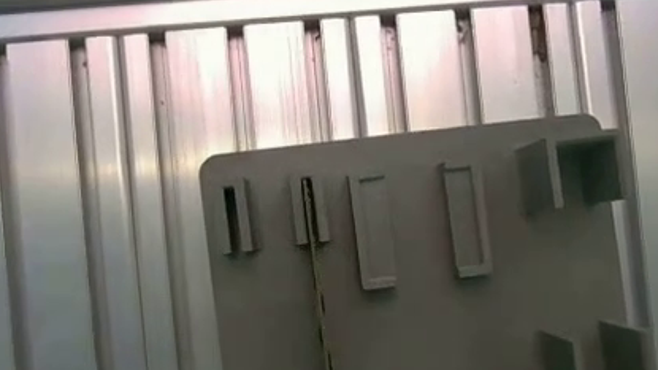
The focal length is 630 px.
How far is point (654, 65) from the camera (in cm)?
33.6
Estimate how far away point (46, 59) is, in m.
0.316
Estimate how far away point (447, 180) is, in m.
0.310
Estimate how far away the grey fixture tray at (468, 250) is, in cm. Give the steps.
Physical size ~ 20.3 cm
Opposite edges: (222, 344), (620, 293)
Size in the image = sqrt((620 - 222)**2 + (344 - 293)**2) = 401 px
Distance from the camera = focal length * physical size / size in the image = 630 * 20.3 / 401 = 31.9 cm
